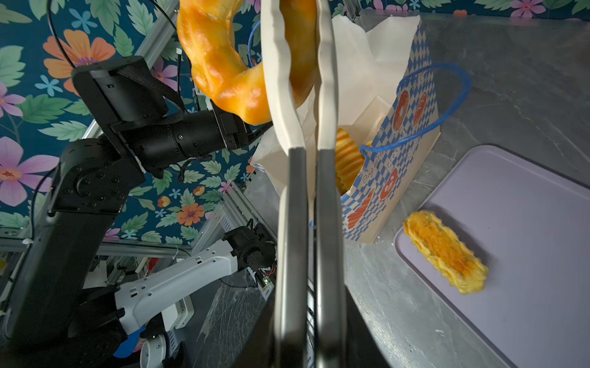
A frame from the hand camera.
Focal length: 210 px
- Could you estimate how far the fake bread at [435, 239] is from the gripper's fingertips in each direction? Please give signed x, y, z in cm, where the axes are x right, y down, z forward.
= (22.4, 5.2, 27.1)
